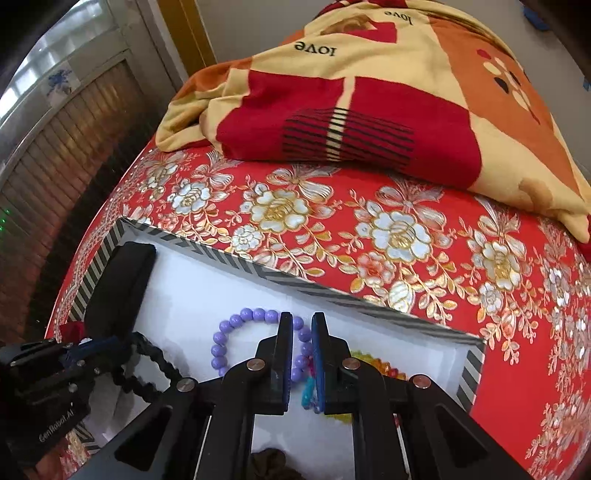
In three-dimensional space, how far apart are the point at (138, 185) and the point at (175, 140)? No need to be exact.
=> About 9 centimetres.
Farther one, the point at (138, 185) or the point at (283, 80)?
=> The point at (138, 185).
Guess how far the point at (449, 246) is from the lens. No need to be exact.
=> About 16 centimetres.
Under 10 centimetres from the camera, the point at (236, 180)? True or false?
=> False.
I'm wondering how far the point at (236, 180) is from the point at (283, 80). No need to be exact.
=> About 14 centimetres.
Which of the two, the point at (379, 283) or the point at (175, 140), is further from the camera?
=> The point at (175, 140).
